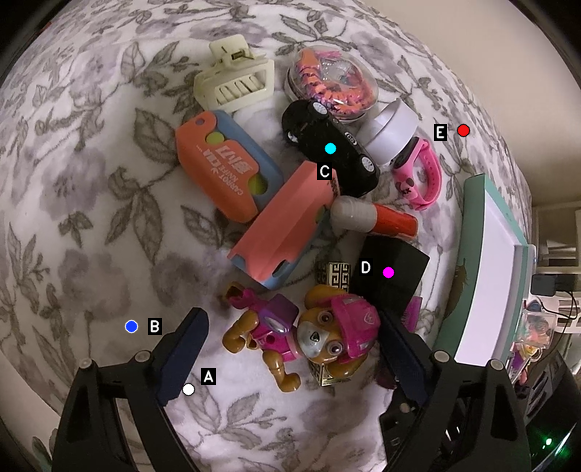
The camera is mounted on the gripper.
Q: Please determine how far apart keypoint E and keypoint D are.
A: 10.7 inches
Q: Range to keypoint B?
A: 4.3 inches
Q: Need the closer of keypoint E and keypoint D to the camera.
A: keypoint D
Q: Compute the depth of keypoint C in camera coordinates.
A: 4.8 inches
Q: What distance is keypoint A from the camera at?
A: 4.6 inches
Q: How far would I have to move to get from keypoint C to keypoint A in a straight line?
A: 7.1 inches
